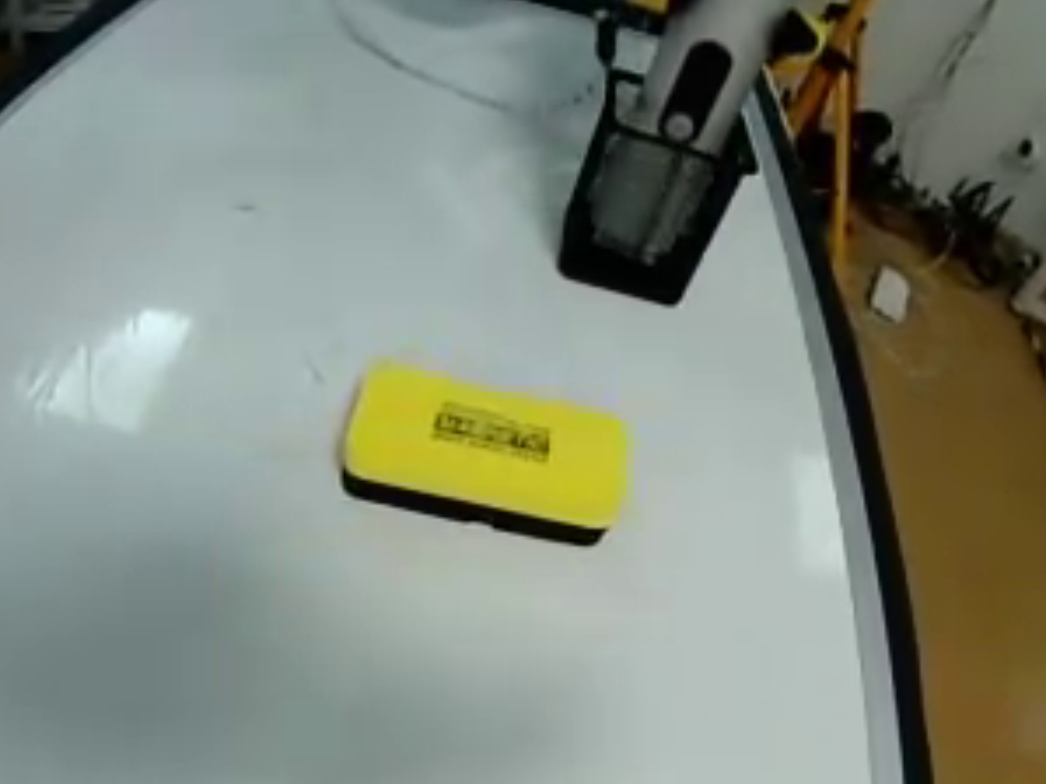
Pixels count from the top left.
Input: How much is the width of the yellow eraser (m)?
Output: 0.052 meters.
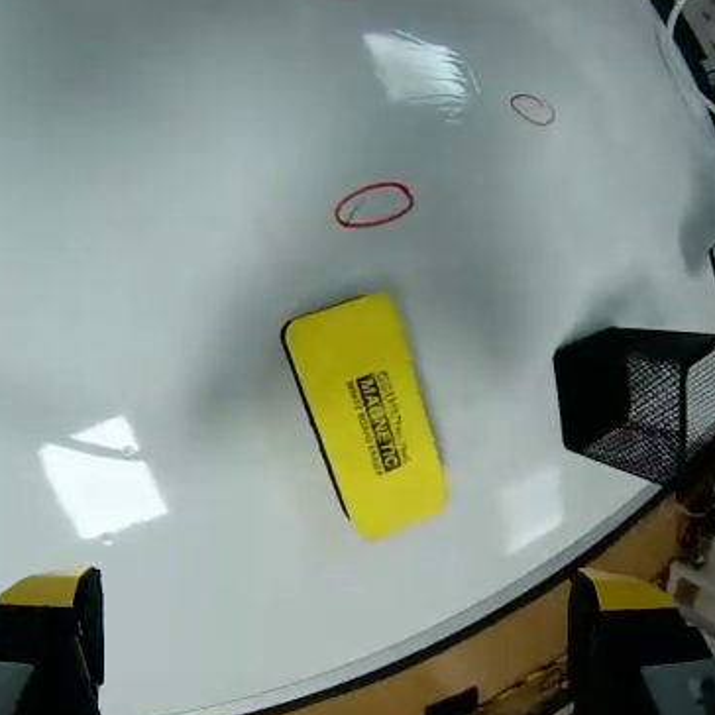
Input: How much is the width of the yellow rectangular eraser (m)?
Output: 0.049 meters.
